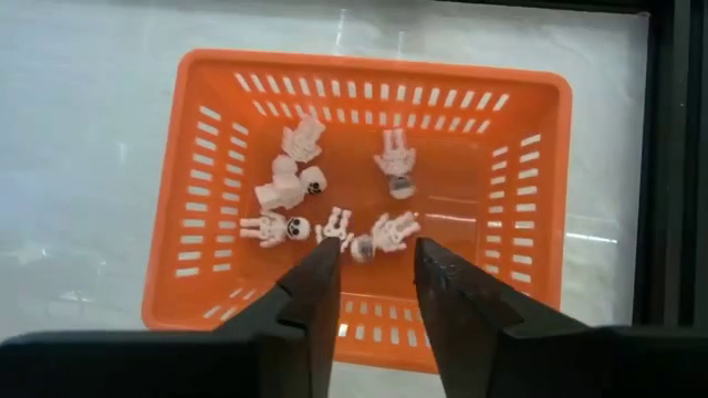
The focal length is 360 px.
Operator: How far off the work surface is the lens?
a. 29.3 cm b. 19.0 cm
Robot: b
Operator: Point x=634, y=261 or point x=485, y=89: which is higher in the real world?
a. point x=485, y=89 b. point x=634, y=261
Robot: a
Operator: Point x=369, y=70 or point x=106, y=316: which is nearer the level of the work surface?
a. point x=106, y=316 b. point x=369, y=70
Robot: a
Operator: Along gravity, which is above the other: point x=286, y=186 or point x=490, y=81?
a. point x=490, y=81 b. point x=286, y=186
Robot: a
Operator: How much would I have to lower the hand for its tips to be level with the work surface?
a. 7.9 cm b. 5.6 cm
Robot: a
